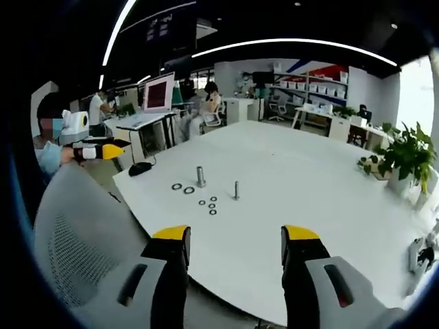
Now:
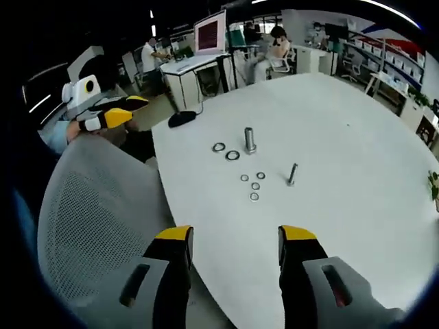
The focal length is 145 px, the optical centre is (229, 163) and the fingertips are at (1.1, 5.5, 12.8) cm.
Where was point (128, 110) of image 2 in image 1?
[119, 147]
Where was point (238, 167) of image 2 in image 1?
[195, 197]
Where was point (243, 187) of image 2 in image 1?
[203, 208]
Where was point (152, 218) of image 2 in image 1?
[134, 245]
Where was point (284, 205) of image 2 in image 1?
[236, 212]
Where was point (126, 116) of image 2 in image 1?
[119, 152]
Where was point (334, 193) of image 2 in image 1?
[272, 197]
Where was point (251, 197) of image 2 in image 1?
[211, 213]
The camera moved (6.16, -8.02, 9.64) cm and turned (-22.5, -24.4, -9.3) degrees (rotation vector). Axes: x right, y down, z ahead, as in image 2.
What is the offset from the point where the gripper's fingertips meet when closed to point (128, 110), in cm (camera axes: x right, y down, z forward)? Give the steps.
In image 1: (119, 147)
Lens distortion: too large to triangulate
Depth ≈ 21.0 cm
Right of the camera ≈ -19.1 cm
Down from the camera ≈ -10.0 cm
Offset = (right, down, depth) - fingertips = (-19.1, -10.0, 21.0) - (1.1, 5.5, 12.8) = (-20.2, -15.5, 8.2) cm
Between the fingers? no
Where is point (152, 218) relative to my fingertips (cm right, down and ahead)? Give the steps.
In image 1: (134, 245)
Lens distortion: too large to triangulate
Depth ≈ 25.9 cm
Right of the camera ≈ -16.4 cm
Down from the camera ≈ 11.9 cm
Offset = (right, down, depth) - fingertips = (-16.4, 11.9, 25.9) - (1.1, 5.5, 12.8) = (-17.5, 6.4, 13.1) cm
Between the fingers? no
